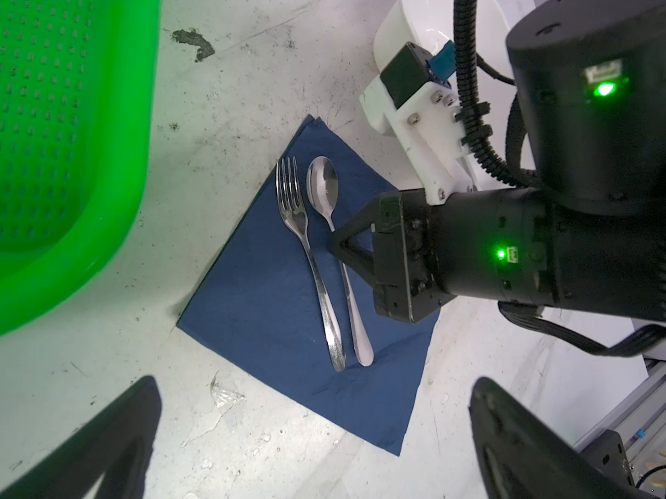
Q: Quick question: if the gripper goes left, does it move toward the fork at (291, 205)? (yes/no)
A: Yes.
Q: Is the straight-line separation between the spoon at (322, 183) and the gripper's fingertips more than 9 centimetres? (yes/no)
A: Yes.
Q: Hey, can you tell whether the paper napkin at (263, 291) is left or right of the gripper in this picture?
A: Left.
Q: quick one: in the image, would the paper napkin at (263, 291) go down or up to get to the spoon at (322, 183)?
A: Up.
